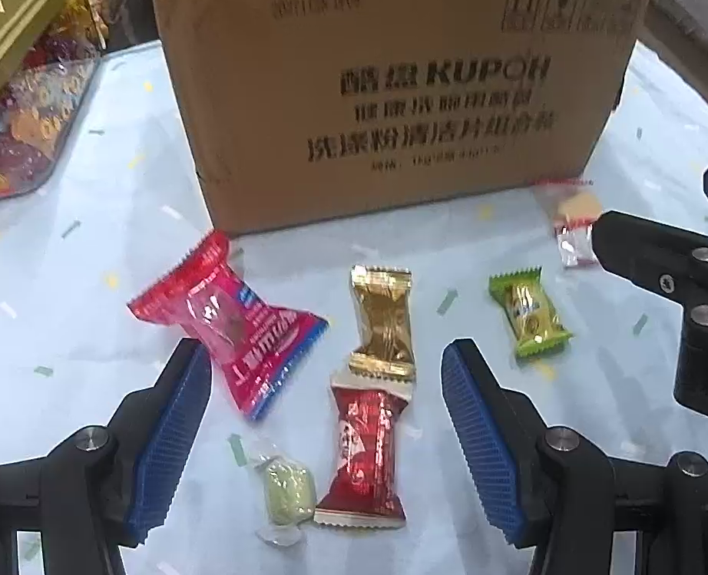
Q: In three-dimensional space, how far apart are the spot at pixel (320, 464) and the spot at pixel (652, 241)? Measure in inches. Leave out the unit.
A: 5.8
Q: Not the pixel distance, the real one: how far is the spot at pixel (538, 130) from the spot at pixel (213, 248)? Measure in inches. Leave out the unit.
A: 7.0
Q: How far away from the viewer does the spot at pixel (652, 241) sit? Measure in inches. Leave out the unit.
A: 4.3
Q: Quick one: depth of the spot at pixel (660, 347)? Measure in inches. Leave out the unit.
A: 8.3
